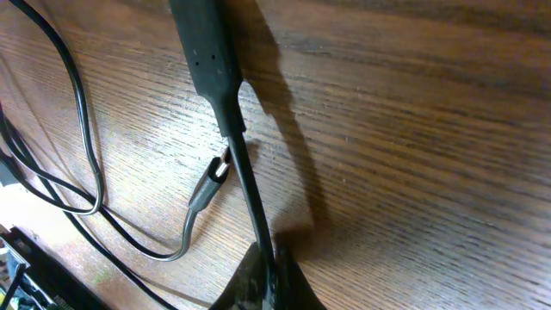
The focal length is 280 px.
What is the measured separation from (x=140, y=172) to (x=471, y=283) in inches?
4.92

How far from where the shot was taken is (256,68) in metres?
0.07

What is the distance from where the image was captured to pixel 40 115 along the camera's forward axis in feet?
0.54

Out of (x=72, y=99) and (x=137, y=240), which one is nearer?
(x=72, y=99)

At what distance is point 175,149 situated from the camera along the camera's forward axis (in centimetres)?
10.4

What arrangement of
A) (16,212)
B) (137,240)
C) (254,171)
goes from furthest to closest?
1. (16,212)
2. (137,240)
3. (254,171)

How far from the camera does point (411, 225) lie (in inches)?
2.60

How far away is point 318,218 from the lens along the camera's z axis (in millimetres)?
81

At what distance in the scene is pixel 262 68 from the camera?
6.9 centimetres

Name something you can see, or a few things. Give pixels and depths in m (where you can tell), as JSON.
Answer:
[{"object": "smaller silver-tipped plug", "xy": [209, 180], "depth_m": 0.094}, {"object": "cord", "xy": [250, 189]}]

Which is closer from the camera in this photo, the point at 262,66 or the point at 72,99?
the point at 262,66

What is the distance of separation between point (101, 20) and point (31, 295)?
0.43 meters

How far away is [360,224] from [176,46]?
0.234ft

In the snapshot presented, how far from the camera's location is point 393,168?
0.06m

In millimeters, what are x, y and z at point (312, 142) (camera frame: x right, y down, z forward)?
(10, -3, 71)

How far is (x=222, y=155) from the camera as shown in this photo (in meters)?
0.09

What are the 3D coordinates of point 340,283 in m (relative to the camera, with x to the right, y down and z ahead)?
(0.021, 0.041, 0.088)

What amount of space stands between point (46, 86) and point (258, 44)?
13.5cm
